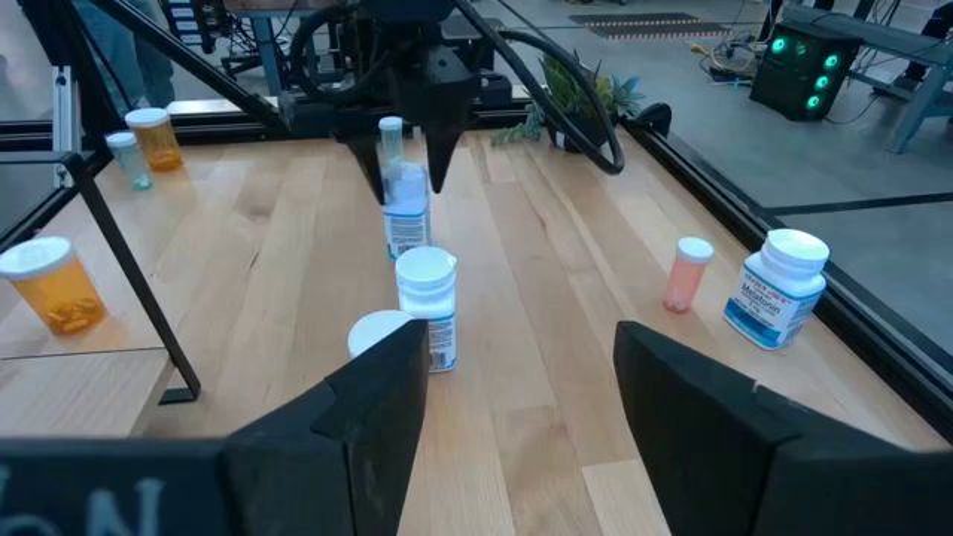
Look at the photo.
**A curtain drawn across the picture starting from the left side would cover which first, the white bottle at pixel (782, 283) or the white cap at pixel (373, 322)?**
the white cap

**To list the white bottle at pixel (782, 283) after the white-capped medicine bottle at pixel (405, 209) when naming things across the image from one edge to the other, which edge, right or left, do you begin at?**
left

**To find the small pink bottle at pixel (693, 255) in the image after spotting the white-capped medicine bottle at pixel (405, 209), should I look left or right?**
right

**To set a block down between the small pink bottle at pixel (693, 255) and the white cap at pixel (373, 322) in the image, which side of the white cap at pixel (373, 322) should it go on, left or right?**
right

